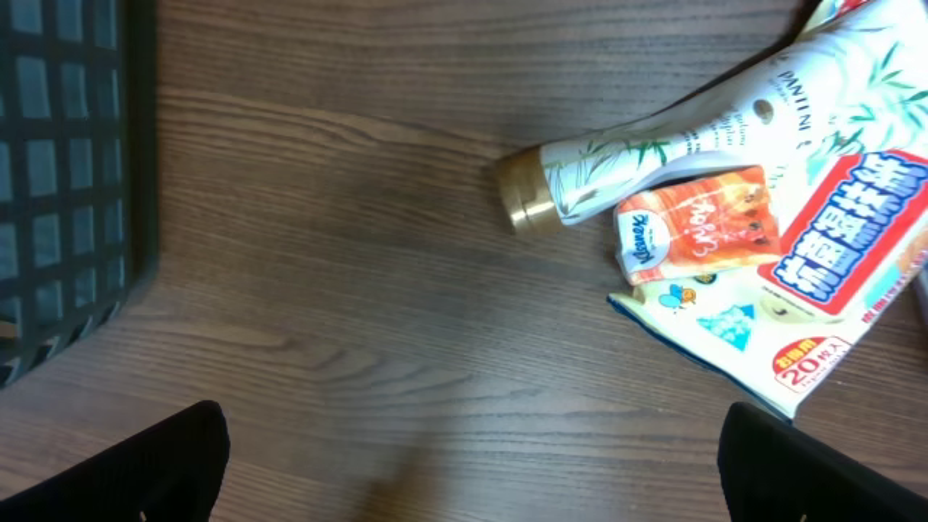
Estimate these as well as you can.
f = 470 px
### Which side edge, right or left, would the packet at pixel (698, 225) leave the frame through if it took the shortest horizontal path out?
right

### Would a sideways shift to the camera's left take the gripper toward or away from the white Pantene tube?
away from

### Sliding the white Pantene tube straight sideways out of the frame, which way is the longer trip, left or right?
left

